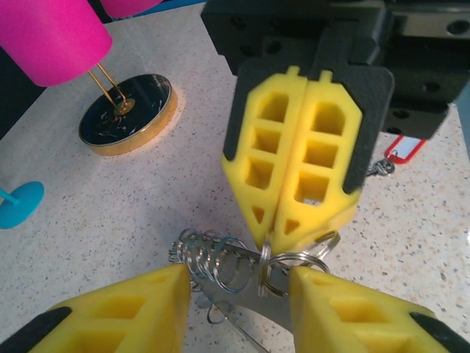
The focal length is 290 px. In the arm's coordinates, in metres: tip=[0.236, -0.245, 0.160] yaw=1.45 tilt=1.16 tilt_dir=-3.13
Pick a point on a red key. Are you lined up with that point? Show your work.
Red key: at (403, 146)
Where the gripper would land, going straight down: (299, 345)
Offset right in the image ≈ 0.119 m
Offset up in the image ≈ 0.158 m
Image right, in the arm's axes = (cos(yaw), sin(yaw)) = (cos(1.45), sin(1.45)) = (0.121, 0.993)
Image up, in the arm's axes = (-sin(yaw), cos(yaw)) = (-0.993, 0.121)
Move = offset right * image right + offset up * image up = 0.119 * (0.121, 0.993) + 0.158 * (-0.993, 0.121) = (-0.142, 0.137) m
New position = tip + move = (0.236, -0.245) + (-0.142, 0.137) = (0.094, -0.108) m
Distance to move = sqrt((-0.142)^2 + 0.137^2) = 0.197 m
Lined up (within 0.02 m)? 0.197 >= 0.02, so no
